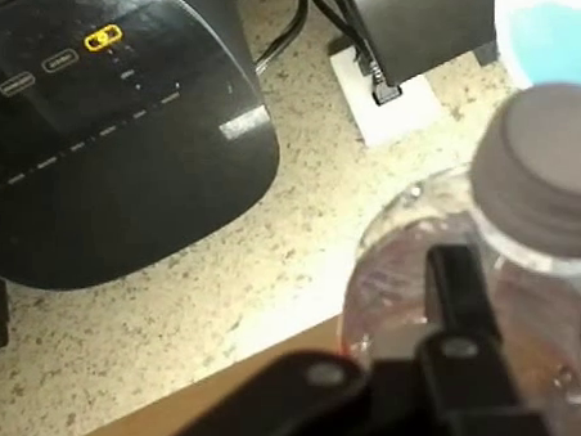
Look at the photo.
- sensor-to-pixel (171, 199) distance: 73.1 centimeters
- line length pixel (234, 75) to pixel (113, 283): 26.0 centimeters
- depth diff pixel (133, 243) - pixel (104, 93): 11.4 centimeters
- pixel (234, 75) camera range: 66.0 centimeters
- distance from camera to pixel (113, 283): 83.4 centimeters
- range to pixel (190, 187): 72.6 centimeters
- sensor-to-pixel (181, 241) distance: 76.8 centimeters
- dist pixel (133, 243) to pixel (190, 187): 7.1 centimeters
